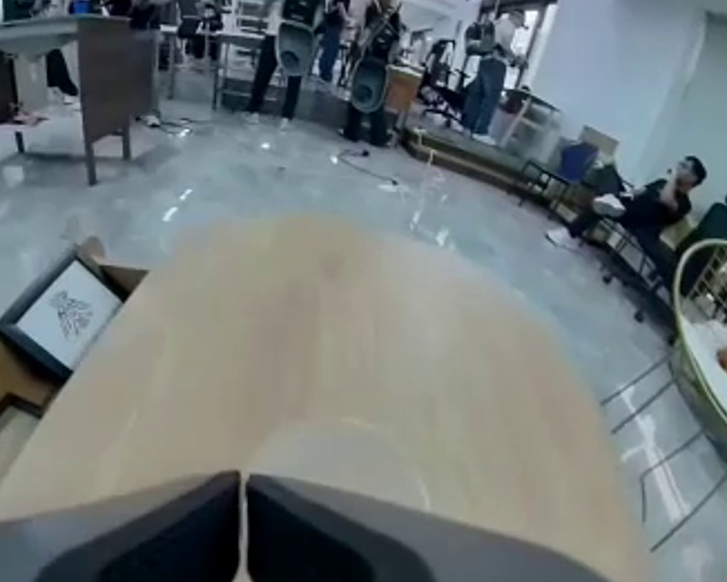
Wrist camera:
(1) Let me check the distance from pixel [444, 299] to pixel [183, 208]. (Unit: meters)
Solution: Best guess: 1.21 m.
(2) How far apart are pixel [308, 157] and pixel [551, 291] in real space, point to point (meters)?
Solution: 1.68 m or so.
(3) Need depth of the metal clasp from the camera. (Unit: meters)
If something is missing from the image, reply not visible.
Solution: not visible
(4) How far into the scene is the pale round disc, counting from the camera (meters)? If something is missing from the image, reply not visible.
Solution: 0.21 m from the camera.
